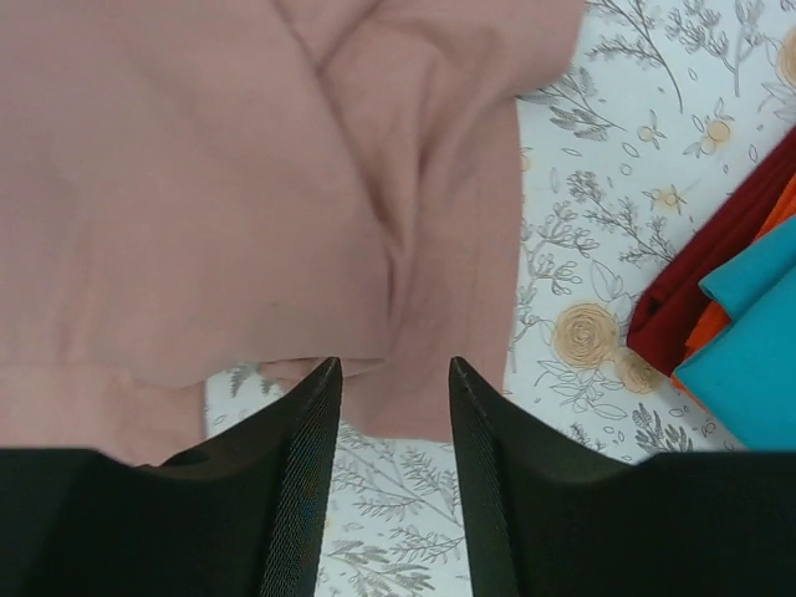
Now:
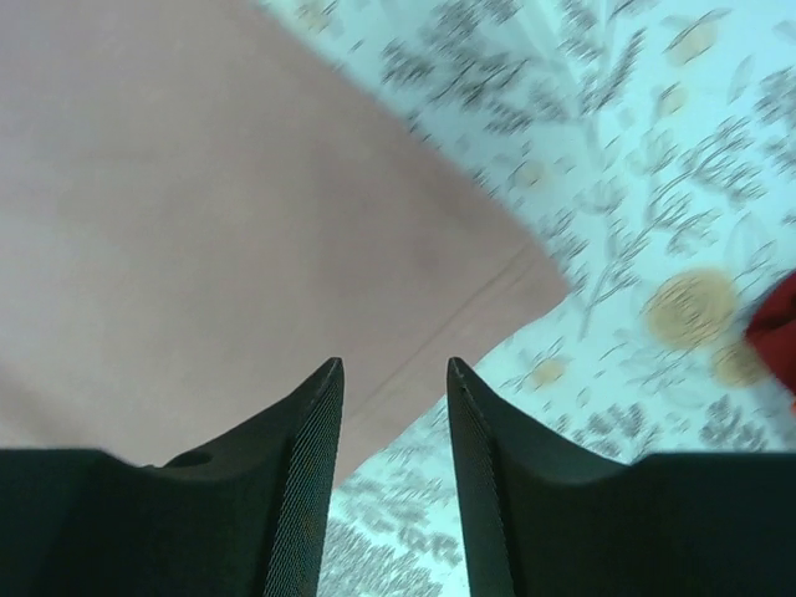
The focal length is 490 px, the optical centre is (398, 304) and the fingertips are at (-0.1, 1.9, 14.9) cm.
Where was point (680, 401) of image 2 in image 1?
[608, 414]
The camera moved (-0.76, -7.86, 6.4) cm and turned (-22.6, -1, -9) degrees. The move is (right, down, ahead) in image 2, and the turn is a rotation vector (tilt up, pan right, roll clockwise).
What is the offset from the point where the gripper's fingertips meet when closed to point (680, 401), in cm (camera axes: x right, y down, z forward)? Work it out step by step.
In image 1: (608, 414)
Lens distortion: small
With the camera's turn undone = (608, 414) rotated by (22.6, 1, 9) degrees = (609, 251)
Disparity in y = 251 - 401 = -150 px
Pixels from centre = 251 - 304 = -53 px
Depth = (focal length × move down - pixels from centre × move ahead) / disparity = (490 × (-7.86) - (-53) × 6.4) / (-150) = (-3851.4 - (-339.2)) / (-150) = -3512.2 / (-150) = 23.4 cm
Right of the camera = (x - centre x) × depth / focal length = (680 - 398) × 23.4 / 490 = 13.5 cm
Down from the camera = (y - centre y) × depth / focal length = (401 - 304) × 23.4 / 490 = 4.6 cm
Offset = (right, down, depth) - fingertips = (13.5, 4.6, 23.4) - (-0.1, 1.9, 14.9) = (13.6, 2.7, 8.5) cm
Between the fingers? no
